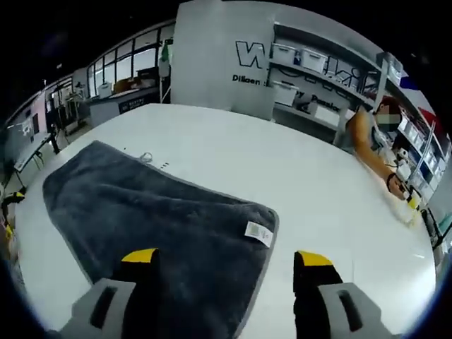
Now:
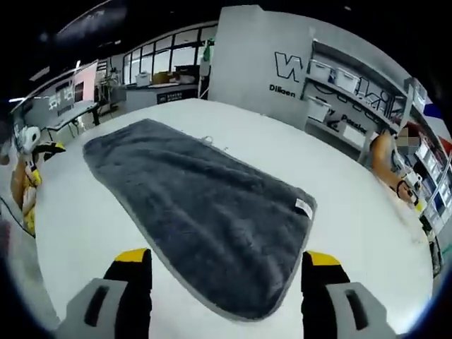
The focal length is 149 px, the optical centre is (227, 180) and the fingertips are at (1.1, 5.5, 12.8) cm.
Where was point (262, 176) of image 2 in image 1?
[201, 198]
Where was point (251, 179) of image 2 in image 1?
[185, 206]
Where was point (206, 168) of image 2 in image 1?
[136, 200]
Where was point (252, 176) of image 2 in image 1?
[186, 201]
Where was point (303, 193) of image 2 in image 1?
[258, 210]
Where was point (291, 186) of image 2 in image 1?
[243, 202]
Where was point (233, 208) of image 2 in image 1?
[163, 249]
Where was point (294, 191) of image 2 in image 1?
[244, 212]
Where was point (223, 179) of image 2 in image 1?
[154, 210]
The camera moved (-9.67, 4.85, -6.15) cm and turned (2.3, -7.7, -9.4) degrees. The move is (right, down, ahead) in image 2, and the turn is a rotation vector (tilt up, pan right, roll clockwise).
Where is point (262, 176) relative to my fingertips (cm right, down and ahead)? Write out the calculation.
Same point in image 1: (201, 198)
Lens distortion: small
Corrected for the turn = (201, 198) rotated by (-2.3, 7.7, 9.4) degrees = (218, 201)
Disparity in x = 218 - 262 = -44 px
Pixels from centre = 218 - 227 = -9 px
Depth = (focal length * move right - pixels from centre * move ahead) / disparity = (149 * (-9.67) - (-9) * (-6.15)) / (-44) = (-1440.83 - 55.35) / (-44) = -1496.18 / (-44) = 34.0 cm
Right of the camera: about 8.2 cm
Down from the camera: about -1.0 cm
From the fingertips = (right, down, depth) - fingertips = (8.2, -1.0, 34.0) - (1.1, 5.5, 12.8) = (7.1, -6.5, 21.2) cm
Is that point where the fingertips would close? no
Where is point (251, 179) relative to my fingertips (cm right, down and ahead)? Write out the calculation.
Same point in image 1: (185, 206)
Lens distortion: small
Corrected for the turn = (185, 206) rotated by (-2.3, 7.7, 9.4) degrees = (202, 206)
Disparity in x = 202 - 251 = -49 px
Pixels from centre = 202 - 227 = -25 px
Depth = (focal length * move right - pixels from centre * move ahead) / disparity = (149 * (-9.67) - (-25) * (-6.15)) / (-49) = (-1440.83 - 153.75) / (-49) = -1594.58 / (-49) = 32.5 cm
Right of the camera: about 5.4 cm
Down from the camera: about -0.3 cm
From the fingertips = (right, down, depth) - fingertips = (5.4, -0.3, 32.5) - (1.1, 5.5, 12.8) = (4.3, -5.8, 19.7) cm
Is that point where the fingertips would close? no
